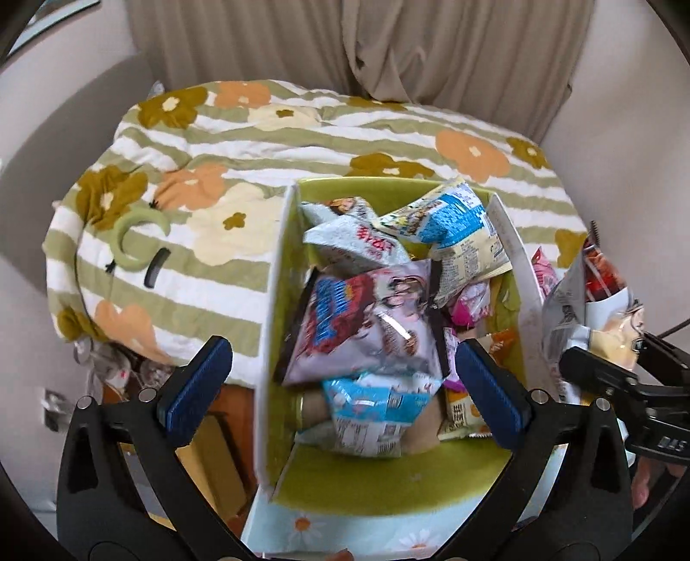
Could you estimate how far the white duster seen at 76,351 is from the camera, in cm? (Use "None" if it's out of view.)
None

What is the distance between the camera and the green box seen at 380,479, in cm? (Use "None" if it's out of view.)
about 17.9 centimeters

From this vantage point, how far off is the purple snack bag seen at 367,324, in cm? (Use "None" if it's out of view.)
about 17.9 centimeters

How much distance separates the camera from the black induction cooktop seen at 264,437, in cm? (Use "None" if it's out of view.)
None

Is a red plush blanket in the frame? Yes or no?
no

